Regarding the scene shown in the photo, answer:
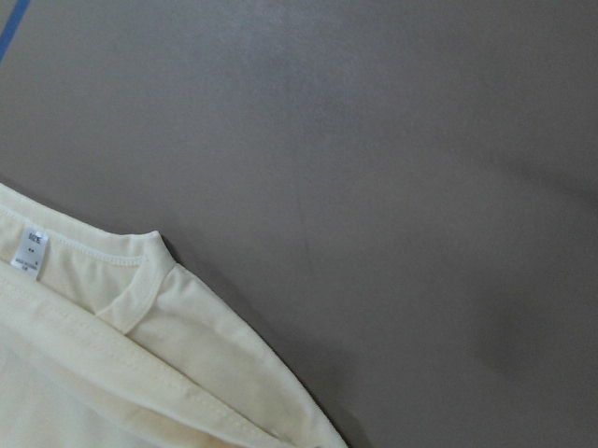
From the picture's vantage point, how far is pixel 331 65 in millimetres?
195

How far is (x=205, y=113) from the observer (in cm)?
21.6

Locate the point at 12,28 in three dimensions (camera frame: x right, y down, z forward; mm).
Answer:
(-179, -121, 267)

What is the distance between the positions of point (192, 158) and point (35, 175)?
109 mm

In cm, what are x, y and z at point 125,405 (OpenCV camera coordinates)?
(-8.5, 8.9, 21.0)

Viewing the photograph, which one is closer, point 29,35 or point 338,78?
point 338,78

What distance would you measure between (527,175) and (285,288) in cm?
11.0

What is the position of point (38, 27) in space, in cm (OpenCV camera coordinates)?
(-15.8, -11.8, 25.9)

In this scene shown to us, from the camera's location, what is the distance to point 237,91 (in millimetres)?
211

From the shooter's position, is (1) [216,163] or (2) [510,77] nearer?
(2) [510,77]

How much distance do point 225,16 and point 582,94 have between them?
0.534 feet

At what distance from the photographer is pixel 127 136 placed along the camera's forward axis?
232mm

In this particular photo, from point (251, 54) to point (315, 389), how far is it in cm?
15.9

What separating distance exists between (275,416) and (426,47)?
17.3 centimetres

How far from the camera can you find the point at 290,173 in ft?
0.653

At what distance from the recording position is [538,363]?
0.161 metres

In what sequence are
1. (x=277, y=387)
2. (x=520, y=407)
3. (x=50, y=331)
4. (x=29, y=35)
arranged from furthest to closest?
(x=29, y=35)
(x=50, y=331)
(x=277, y=387)
(x=520, y=407)

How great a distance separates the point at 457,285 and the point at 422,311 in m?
0.017

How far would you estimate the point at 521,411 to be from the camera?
0.162 m

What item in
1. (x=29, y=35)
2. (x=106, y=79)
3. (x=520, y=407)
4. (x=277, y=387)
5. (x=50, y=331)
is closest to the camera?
(x=520, y=407)

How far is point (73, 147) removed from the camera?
24.5cm

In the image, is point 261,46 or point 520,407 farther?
point 261,46

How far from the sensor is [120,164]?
0.763ft
